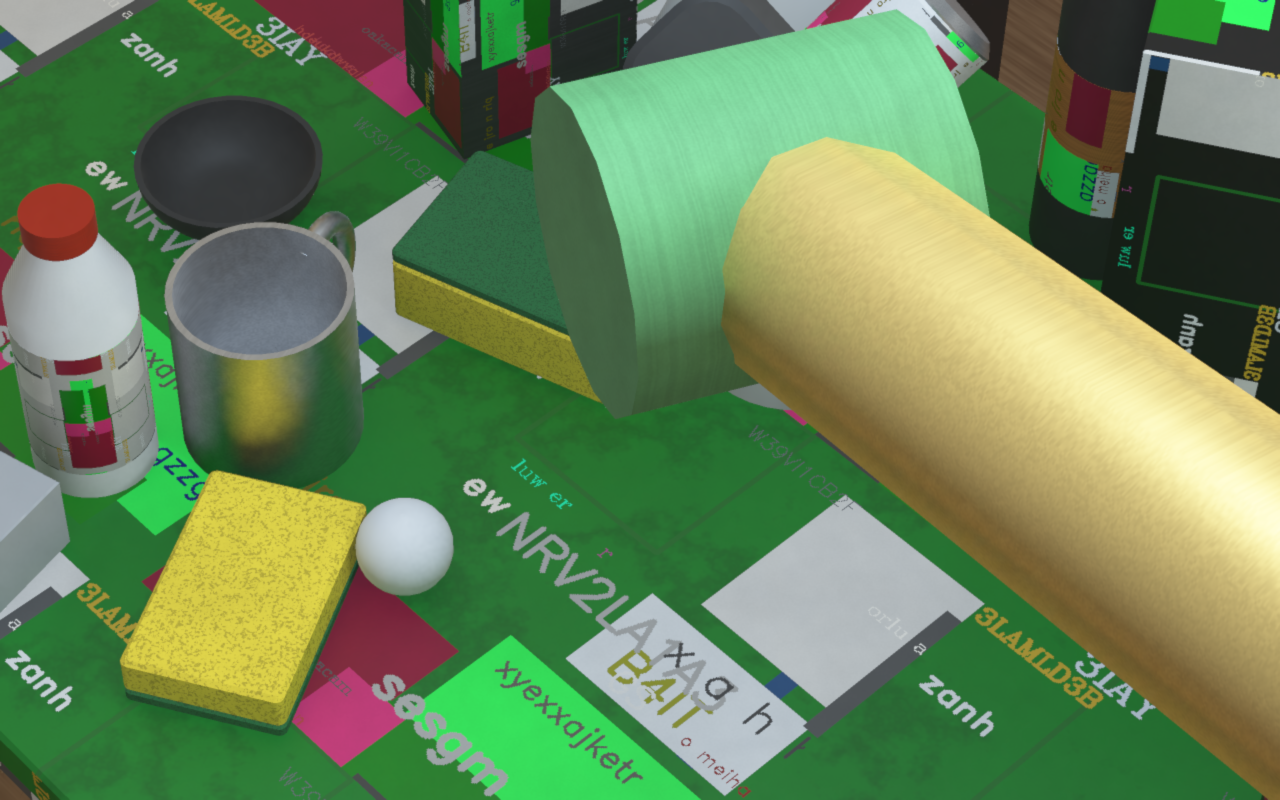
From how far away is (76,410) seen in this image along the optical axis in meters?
1.330

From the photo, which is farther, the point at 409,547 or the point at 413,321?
the point at 413,321

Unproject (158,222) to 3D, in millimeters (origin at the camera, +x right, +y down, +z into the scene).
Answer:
(-218, -80, 1479)

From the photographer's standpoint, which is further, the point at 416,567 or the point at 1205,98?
the point at 416,567

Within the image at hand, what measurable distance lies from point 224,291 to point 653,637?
9.31 inches

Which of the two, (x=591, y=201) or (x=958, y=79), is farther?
(x=958, y=79)

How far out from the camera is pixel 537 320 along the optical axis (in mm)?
1392

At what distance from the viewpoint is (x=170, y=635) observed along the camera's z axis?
1294 mm

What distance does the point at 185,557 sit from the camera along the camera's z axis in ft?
4.331

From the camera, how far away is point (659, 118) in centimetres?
91.1

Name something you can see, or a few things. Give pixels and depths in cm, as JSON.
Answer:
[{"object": "bottle", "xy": [78, 348], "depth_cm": 130.3}, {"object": "ball", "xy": [404, 546], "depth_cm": 131.2}]

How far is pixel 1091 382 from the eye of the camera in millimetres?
802

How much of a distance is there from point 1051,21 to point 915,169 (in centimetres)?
207.5

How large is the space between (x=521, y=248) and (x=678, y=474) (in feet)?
0.400

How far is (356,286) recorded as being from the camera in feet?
4.773

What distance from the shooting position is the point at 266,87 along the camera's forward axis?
1.539 m

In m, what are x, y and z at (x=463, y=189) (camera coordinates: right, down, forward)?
(-0.078, -0.093, 1.438)

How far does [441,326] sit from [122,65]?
233 millimetres
